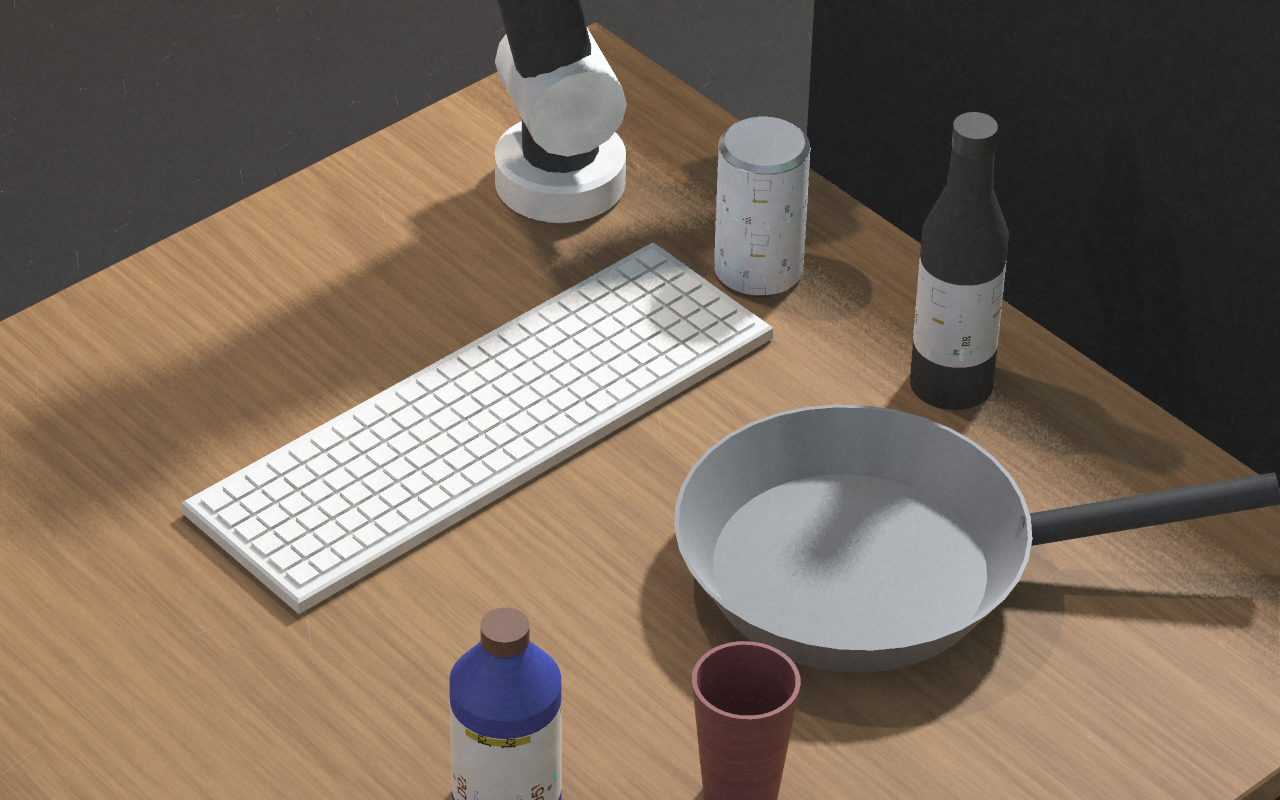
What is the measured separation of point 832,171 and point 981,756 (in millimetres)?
995

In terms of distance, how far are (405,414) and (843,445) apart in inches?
12.11

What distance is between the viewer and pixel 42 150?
388.4 centimetres

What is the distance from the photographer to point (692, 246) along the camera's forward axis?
281.9 centimetres

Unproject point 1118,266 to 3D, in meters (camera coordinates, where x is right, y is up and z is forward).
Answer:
(0.390, 0.109, 3.080)

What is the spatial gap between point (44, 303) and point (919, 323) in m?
0.640

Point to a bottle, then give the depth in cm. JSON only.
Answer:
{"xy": [961, 276], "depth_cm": 260.5}

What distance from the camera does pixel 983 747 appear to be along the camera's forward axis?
2.440 m

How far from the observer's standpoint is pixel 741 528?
8.480ft

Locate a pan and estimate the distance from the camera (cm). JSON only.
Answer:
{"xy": [883, 532], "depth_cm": 258.4}

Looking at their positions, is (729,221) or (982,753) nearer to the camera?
(982,753)

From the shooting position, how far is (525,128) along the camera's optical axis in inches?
111.02

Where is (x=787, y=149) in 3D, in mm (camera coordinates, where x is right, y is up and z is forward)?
(106, 180, 2710)

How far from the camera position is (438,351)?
272.5 centimetres

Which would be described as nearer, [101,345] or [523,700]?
[523,700]

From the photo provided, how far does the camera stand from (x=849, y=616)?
99.30 inches

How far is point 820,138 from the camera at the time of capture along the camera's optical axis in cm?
332.1

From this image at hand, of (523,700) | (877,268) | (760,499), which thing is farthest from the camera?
(877,268)

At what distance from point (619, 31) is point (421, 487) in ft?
5.048
